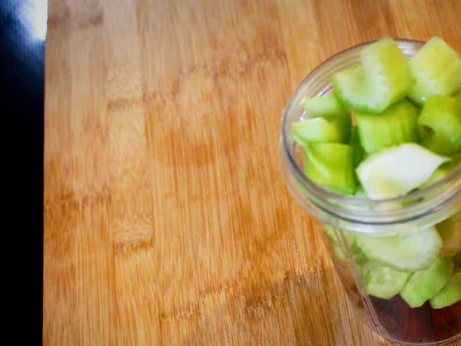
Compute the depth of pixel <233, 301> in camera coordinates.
About 49.2 cm
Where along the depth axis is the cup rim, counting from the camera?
About 36.7 cm
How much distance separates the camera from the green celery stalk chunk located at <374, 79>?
About 37.5 cm
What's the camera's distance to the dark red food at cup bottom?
About 44.7 cm
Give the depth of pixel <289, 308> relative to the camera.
About 48.7 cm
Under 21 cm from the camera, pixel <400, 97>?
No
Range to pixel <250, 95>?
About 54.7 cm
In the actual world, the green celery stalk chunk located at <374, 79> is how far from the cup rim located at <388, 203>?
About 5.3 cm
